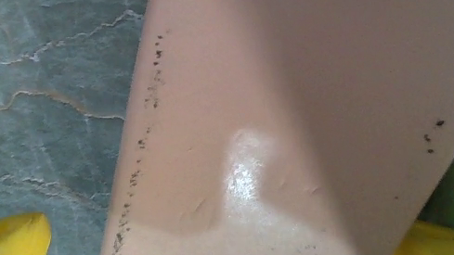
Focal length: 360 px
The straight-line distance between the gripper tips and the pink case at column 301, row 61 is 50 mm.
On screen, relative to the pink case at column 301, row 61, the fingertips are lower.
